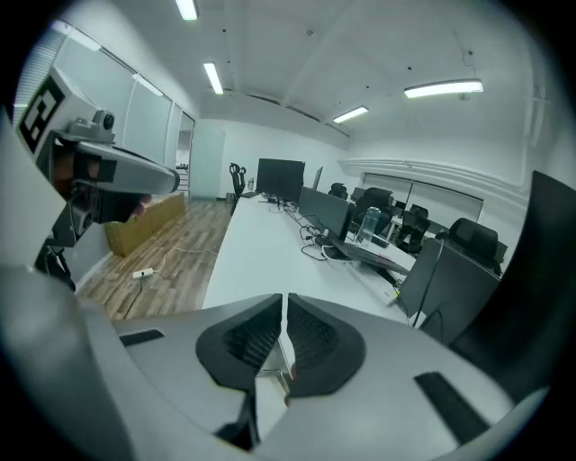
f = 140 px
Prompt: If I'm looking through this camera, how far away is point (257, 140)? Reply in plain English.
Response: Close to 366 cm.

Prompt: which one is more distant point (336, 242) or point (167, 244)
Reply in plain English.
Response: Point (167, 244) is more distant.

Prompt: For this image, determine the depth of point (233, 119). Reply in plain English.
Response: Close to 324 cm.

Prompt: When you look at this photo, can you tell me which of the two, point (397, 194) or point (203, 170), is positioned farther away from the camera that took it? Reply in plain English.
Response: Point (203, 170), it's more distant.

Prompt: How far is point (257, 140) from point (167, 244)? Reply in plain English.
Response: Approximately 369 cm.

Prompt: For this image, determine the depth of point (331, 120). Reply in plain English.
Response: 353 cm or so.

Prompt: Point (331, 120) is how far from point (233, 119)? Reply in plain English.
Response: Approximately 303 cm.

